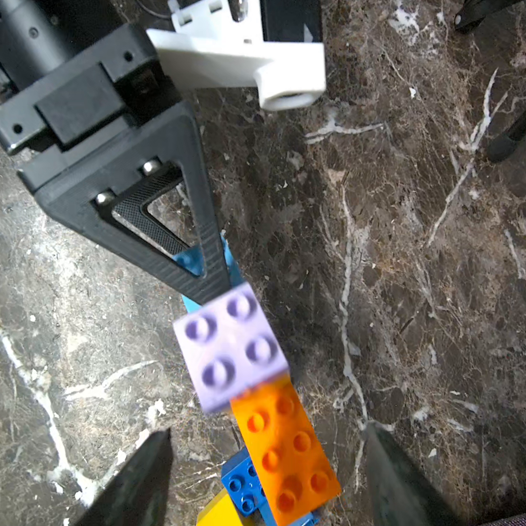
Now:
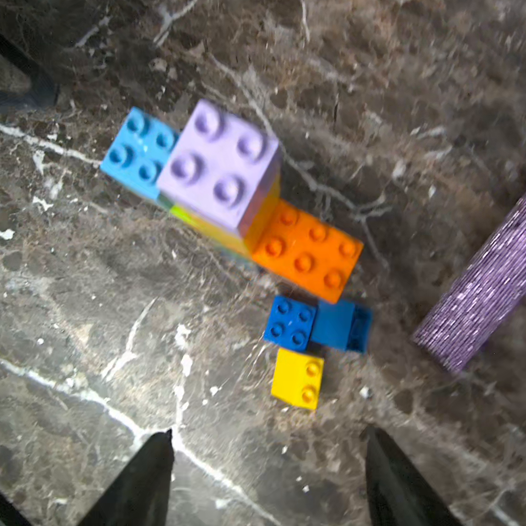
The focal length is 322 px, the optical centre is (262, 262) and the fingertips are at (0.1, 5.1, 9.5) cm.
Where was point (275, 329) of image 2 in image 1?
[234, 482]
